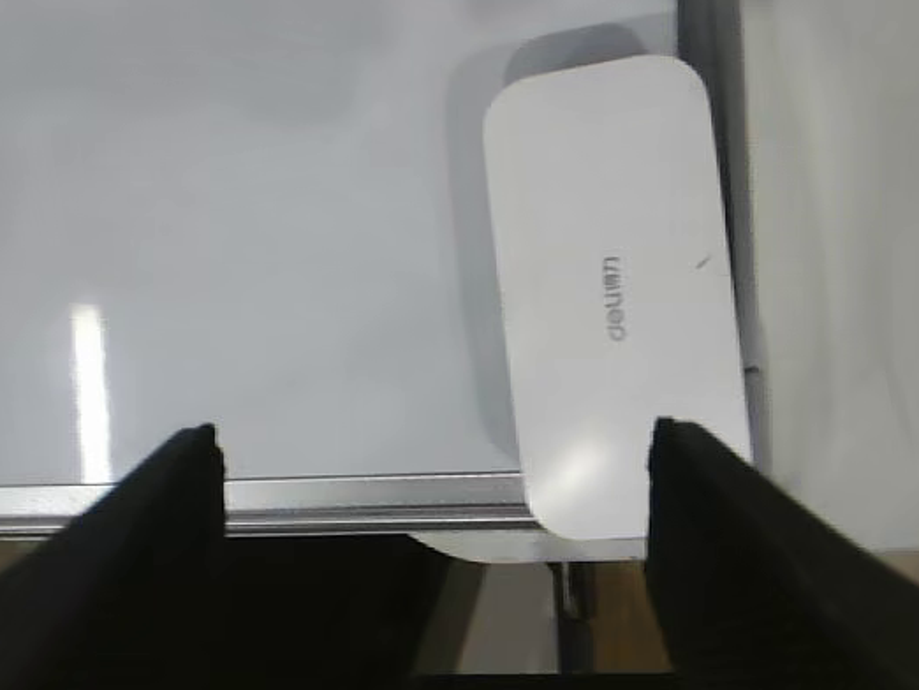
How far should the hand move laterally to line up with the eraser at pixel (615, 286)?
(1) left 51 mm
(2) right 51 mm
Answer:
(2)
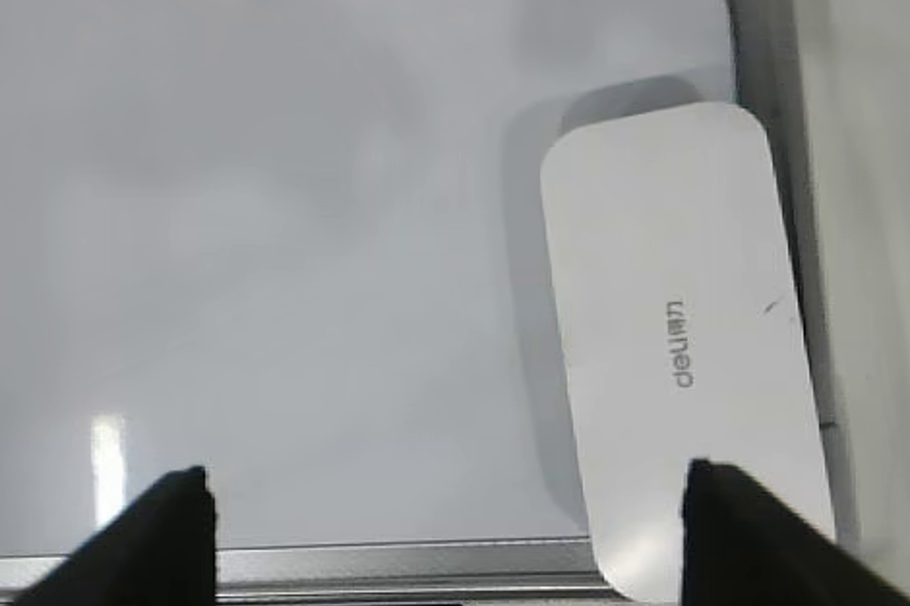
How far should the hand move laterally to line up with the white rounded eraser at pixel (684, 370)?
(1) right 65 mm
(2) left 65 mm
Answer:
(1)
